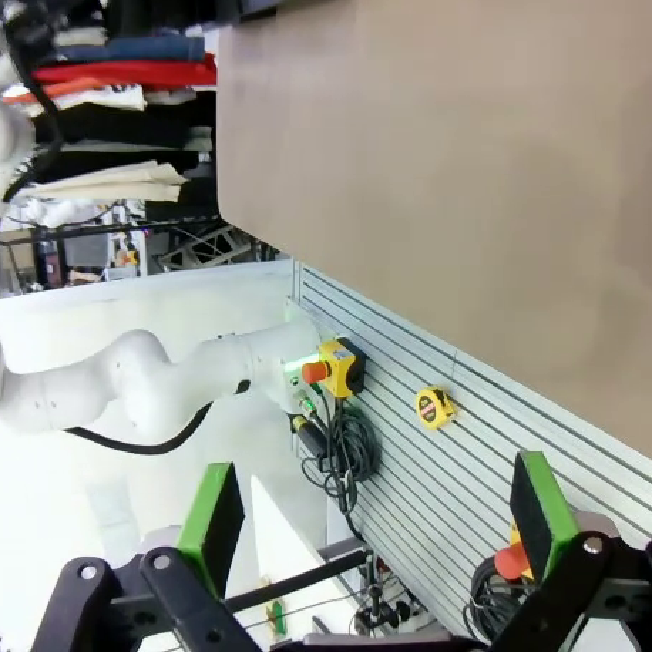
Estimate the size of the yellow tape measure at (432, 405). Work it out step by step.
True span ~ 5.8 cm
Endpoints: (424, 389), (442, 425)
Span in the image = sqrt((442 - 424)**2 + (425 - 389)**2) = 40 px
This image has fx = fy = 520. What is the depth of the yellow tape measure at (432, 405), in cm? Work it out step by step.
Distance = focal length * true span / span in the image = 520 * 5.8 / 40 = 75.4 cm
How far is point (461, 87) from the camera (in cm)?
42.0
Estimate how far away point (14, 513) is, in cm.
140.5
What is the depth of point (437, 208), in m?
0.479
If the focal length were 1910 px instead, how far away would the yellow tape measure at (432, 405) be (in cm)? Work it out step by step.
Distance = focal length * true span / span in the image = 1910 * 5.8 / 40 = 276.9 cm
